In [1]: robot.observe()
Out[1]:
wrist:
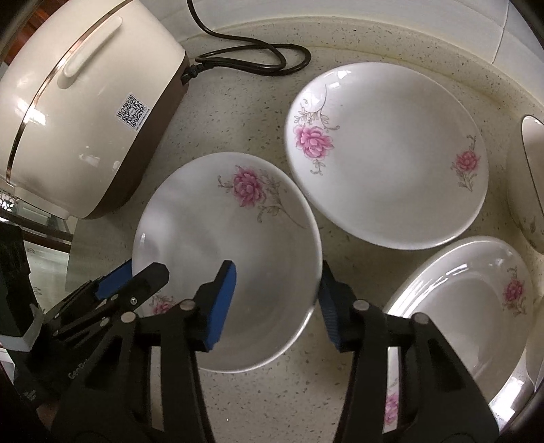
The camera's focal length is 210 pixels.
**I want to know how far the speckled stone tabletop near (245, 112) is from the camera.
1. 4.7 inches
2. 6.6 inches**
2

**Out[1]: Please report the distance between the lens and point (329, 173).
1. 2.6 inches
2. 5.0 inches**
2

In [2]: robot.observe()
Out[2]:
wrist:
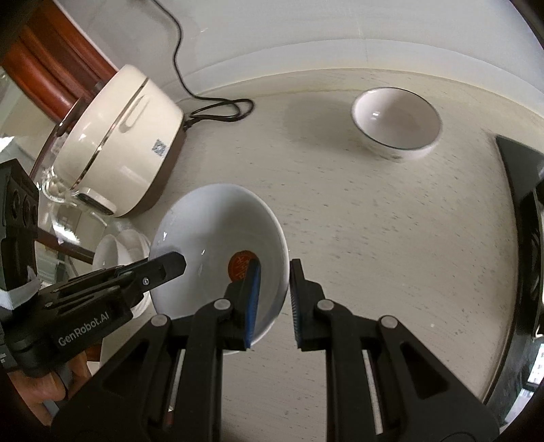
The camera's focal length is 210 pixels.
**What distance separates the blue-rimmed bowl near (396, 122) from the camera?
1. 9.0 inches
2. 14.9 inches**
1

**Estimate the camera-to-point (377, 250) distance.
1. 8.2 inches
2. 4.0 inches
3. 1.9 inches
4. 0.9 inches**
1

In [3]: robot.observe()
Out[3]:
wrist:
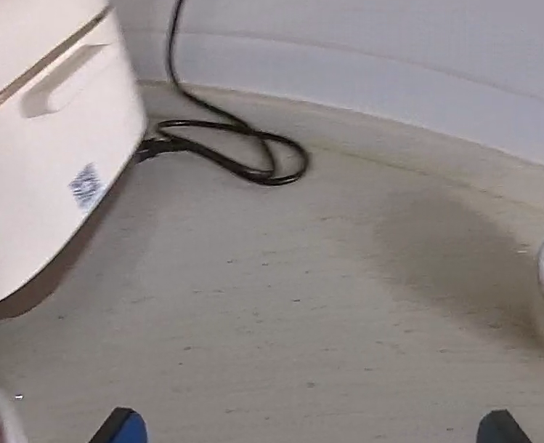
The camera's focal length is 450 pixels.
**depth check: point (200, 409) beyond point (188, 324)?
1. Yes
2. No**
2

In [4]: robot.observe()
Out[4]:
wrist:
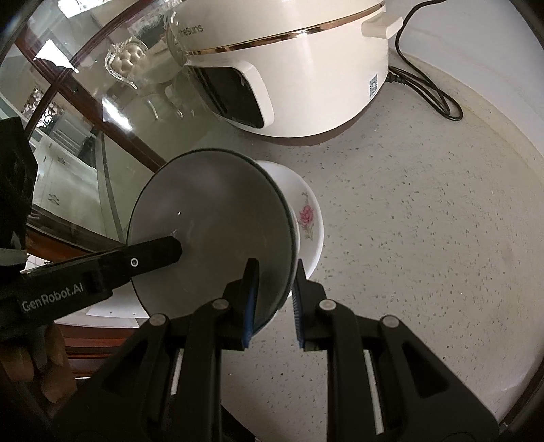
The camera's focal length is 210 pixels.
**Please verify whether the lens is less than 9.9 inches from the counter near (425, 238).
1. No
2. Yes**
2

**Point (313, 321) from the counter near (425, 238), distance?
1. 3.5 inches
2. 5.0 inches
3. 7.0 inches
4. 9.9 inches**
3

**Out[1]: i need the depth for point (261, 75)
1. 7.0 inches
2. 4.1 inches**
1

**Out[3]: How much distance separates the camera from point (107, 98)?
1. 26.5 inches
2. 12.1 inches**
2

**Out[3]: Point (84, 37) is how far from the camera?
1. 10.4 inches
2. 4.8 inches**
1

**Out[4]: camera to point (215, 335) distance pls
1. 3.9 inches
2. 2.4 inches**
2

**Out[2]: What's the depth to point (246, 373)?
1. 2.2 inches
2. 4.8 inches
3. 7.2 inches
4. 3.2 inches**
3

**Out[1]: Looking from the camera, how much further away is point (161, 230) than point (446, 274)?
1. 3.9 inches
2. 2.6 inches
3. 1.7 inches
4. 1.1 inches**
3

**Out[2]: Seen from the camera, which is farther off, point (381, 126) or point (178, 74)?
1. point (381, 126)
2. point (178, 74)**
2

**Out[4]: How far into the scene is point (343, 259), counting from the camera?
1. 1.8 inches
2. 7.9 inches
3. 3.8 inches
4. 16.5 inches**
2

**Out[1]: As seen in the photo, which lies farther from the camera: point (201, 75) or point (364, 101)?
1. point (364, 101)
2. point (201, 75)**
2

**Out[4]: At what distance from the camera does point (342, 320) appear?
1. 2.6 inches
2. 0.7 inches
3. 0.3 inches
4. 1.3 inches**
1

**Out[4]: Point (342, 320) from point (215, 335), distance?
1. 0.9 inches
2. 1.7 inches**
2

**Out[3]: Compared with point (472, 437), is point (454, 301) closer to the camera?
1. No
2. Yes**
1

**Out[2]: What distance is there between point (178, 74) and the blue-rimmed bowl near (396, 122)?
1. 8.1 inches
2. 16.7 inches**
2

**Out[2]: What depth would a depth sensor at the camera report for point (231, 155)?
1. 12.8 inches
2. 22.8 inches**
1

